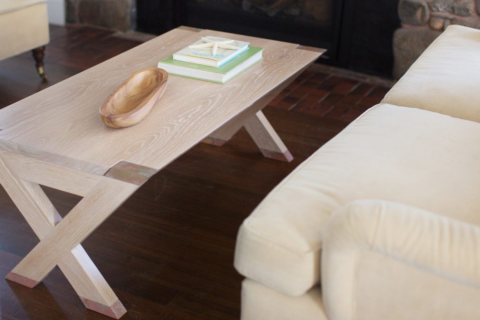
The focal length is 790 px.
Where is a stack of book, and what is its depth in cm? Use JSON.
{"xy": [212, 61], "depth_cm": 249.6}
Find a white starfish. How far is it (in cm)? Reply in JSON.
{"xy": [215, 45], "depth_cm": 258.4}
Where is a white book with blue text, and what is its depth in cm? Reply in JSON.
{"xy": [208, 55], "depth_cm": 252.5}
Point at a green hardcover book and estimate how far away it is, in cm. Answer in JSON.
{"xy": [213, 71], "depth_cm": 246.0}
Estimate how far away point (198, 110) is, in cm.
227.5
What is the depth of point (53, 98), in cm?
235.2
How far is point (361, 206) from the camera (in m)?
1.70
